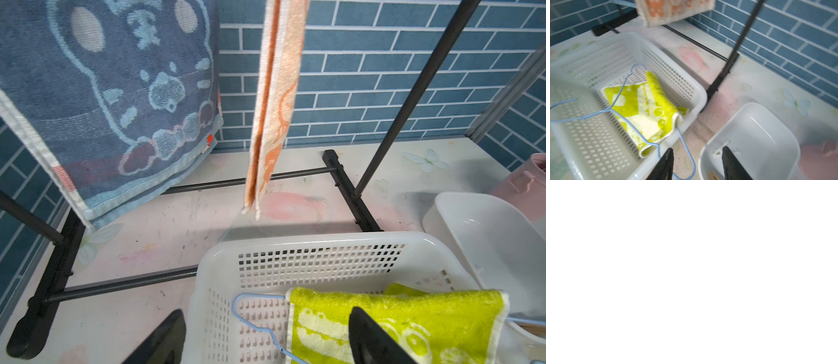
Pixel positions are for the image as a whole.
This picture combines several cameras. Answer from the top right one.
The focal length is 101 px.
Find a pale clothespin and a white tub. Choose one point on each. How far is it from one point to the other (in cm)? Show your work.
Pale clothespin: at (718, 151), depth: about 27.8 cm
White tub: at (768, 124), depth: about 29.7 cm
Difference across the image: about 16.5 cm
Depth difference = 29.7 - 27.8 = 1.9 cm
Total distance = sqrt(difference across the image^2 + depth difference^2) = sqrt(16.5^2 + 1.9^2) = 16.6 cm
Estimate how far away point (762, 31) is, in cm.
41.9
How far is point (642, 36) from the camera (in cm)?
33.0
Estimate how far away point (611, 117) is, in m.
0.301
